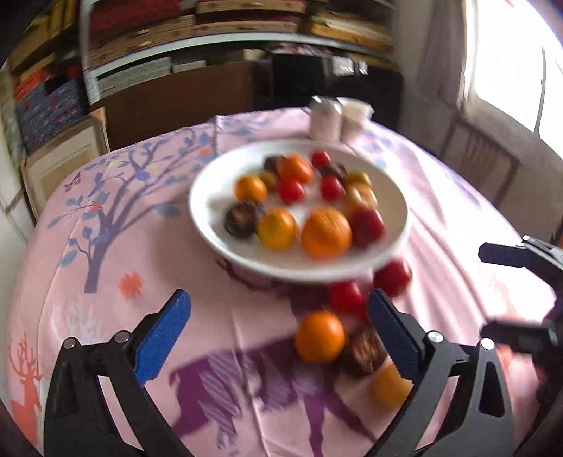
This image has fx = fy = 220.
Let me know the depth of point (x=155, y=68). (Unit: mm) 699 millimeters
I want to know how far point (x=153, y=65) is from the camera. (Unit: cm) 68.4 centimeters
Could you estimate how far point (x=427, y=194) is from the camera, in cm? 28.9 centimeters
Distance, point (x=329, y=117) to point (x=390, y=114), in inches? 47.8 inches
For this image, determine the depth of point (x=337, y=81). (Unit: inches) 37.6 inches
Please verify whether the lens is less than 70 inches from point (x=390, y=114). yes
